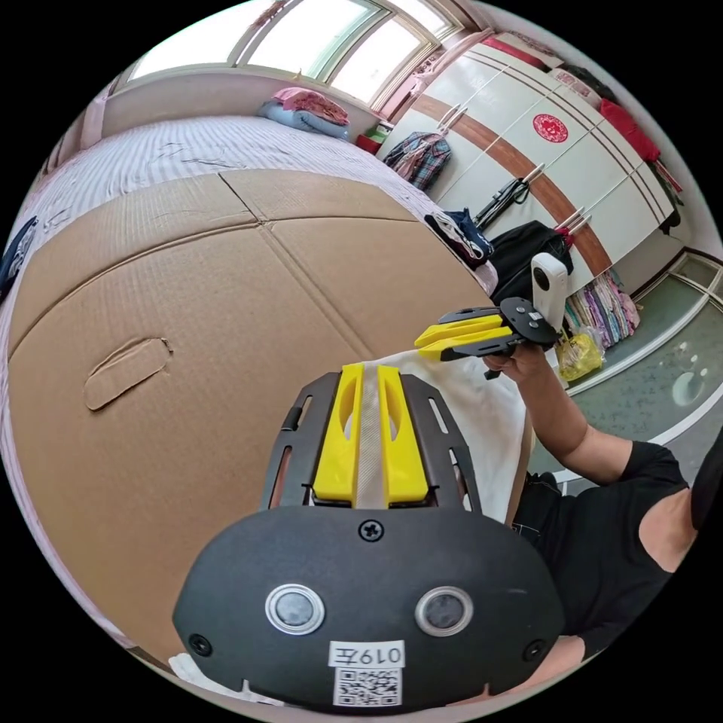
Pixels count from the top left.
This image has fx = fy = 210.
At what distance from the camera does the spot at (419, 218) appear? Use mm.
Around 973 millimetres

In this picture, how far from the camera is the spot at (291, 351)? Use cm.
Around 27.8 centimetres

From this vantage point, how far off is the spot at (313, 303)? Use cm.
Around 33.3 centimetres

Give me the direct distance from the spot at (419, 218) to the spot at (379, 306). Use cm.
Around 92.9 centimetres

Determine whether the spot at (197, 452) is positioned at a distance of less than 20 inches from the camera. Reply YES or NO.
YES

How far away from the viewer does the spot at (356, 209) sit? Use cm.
Around 58.6 centimetres

